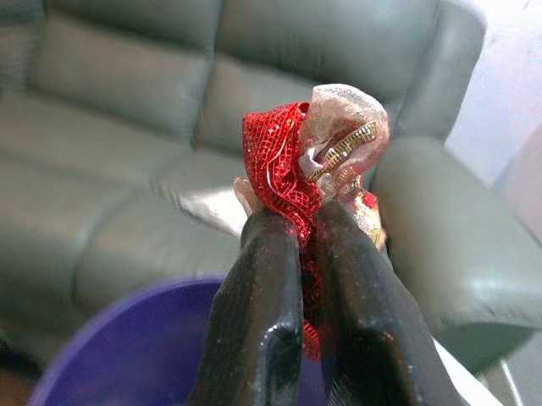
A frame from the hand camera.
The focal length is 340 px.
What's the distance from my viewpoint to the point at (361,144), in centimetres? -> The depth is 9.3 centimetres.
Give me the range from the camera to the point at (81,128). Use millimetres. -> I'd estimate 858 millimetres.
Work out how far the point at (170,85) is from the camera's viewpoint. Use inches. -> Its depth is about 36.3 inches.
